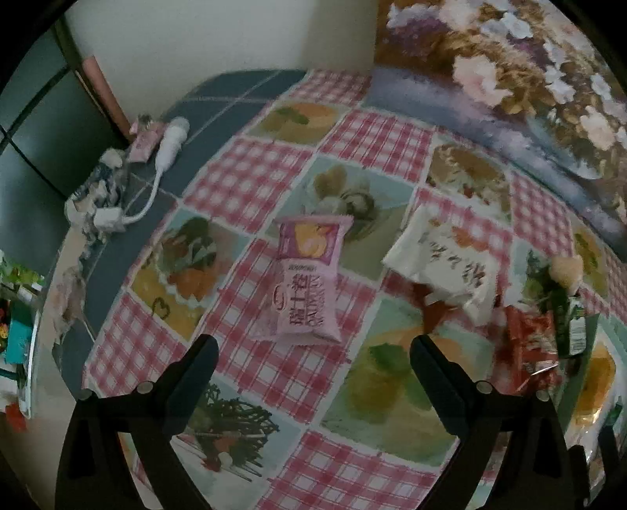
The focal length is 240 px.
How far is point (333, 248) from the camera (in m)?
0.174
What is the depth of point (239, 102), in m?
0.341
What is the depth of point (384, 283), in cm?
19.4
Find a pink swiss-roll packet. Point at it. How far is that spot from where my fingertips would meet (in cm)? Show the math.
Where the fingertips would meet: pixel (311, 332), depth ≈ 13.1 cm
Pink swiss-roll packet: pixel (299, 307), depth ≈ 15.9 cm
Ahead = object depth − fingertip depth = 15.9 − 13.1 = 2.8 cm
Right of the fingertips ≈ -0.8 cm
Down from the fingertips ≈ -1.0 cm
Total distance = √(ahead² + right² + down²) = √(2.8² + (-0.8)² + (-1.0)²) = 3.1 cm
